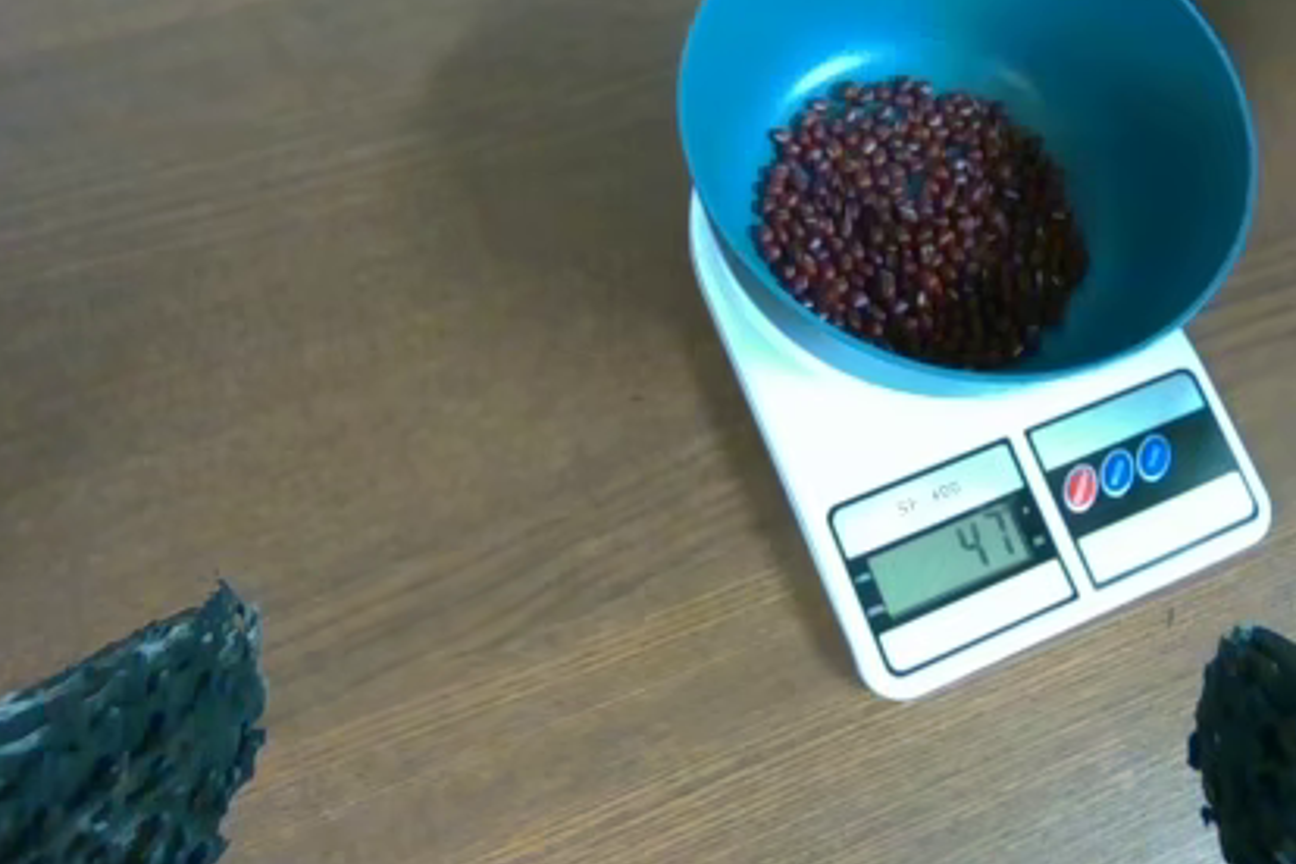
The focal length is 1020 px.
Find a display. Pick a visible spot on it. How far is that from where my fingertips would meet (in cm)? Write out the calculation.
Where the fingertips would meet: at (737, 674), depth: about 9.5 cm
Display: at (972, 549), depth: about 32.6 cm
Ahead = object depth - fingertip depth = 32.6 - 9.5 = 23.1 cm
Right of the fingertips: about 7.3 cm
Down from the fingertips: about 4.2 cm
Straight-line distance = sqrt(ahead^2 + right^2 + down^2) = sqrt(23.1^2 + 7.3^2 + 4.2^2) = 24.6 cm
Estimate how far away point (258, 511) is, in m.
0.329
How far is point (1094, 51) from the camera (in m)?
0.344
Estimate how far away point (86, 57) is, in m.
0.394
